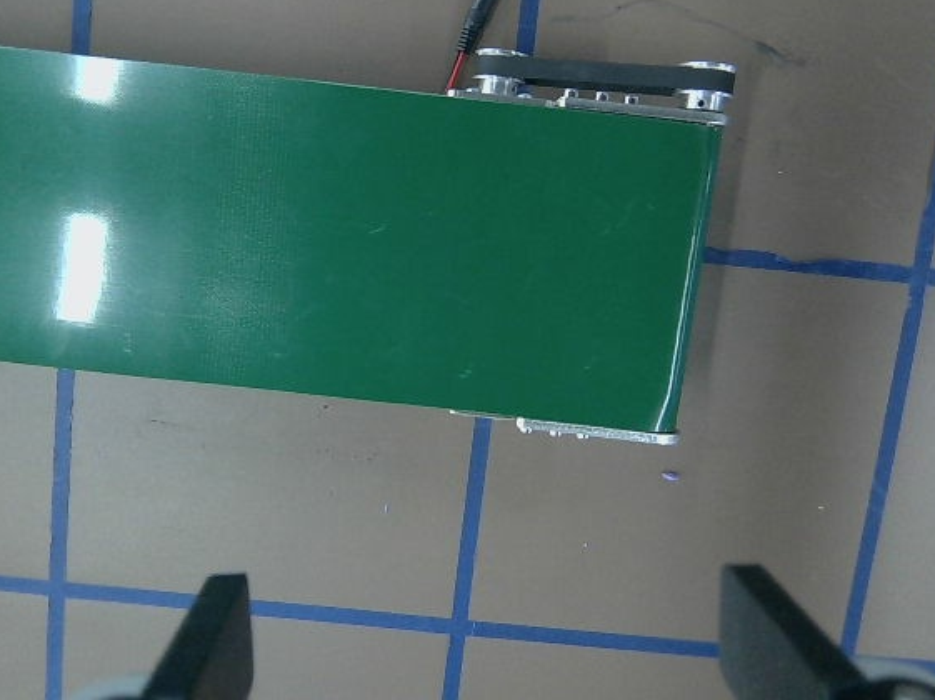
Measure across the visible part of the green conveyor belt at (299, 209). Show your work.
Physical size ≈ 14.7 cm
Opposite edges: (288, 390), (308, 82)
Apparent size = sqrt((308 - 288)^2 + (390 - 82)^2) = 309 px
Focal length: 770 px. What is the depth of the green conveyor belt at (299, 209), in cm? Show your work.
Depth = focal length * physical size / apparent size = 770 * 14.7 / 309 = 36.6 cm
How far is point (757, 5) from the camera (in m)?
0.418
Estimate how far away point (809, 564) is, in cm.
46.5
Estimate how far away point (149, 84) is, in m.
0.359
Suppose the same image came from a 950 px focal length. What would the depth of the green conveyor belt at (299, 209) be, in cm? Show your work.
Depth = focal length * physical size / apparent size = 950 * 14.7 / 309 = 45.2 cm
